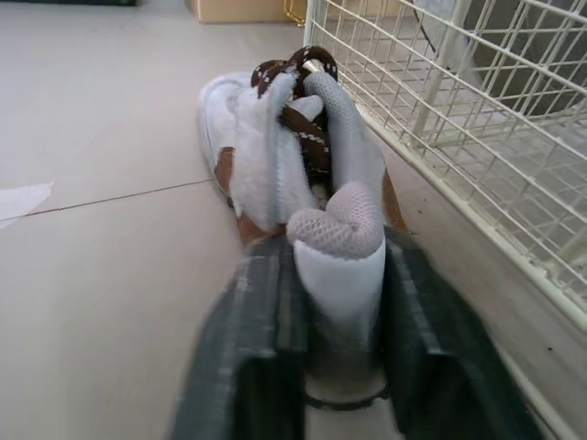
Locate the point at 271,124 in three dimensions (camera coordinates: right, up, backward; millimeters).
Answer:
(-7, 25, -96)

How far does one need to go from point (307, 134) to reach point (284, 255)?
0.140 ft

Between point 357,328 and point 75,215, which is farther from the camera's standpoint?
point 75,215

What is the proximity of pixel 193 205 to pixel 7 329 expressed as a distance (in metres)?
0.084

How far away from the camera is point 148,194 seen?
0.171 metres

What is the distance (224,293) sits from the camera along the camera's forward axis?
0.064 metres

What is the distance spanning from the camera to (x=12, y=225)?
0.147 meters

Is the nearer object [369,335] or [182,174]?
[369,335]

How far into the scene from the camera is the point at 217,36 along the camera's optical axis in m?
0.345

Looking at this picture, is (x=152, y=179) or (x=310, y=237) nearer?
(x=310, y=237)

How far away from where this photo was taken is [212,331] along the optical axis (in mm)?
61

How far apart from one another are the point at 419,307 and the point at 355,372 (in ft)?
0.077

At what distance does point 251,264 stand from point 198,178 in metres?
0.122

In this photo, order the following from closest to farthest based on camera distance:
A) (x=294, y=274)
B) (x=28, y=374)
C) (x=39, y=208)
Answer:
(x=294, y=274) → (x=28, y=374) → (x=39, y=208)

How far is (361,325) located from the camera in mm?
69

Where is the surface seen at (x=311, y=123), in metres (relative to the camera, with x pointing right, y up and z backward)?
(0.004, 0.027, -0.101)

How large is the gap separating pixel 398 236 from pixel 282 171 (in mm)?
34

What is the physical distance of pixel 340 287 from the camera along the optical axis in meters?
0.066

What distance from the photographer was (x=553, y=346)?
0.148 m

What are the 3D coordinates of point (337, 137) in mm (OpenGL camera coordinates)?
(11, 23, -103)

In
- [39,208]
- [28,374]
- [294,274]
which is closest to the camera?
[294,274]

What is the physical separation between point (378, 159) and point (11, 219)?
151mm

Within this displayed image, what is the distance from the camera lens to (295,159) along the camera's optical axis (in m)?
0.095
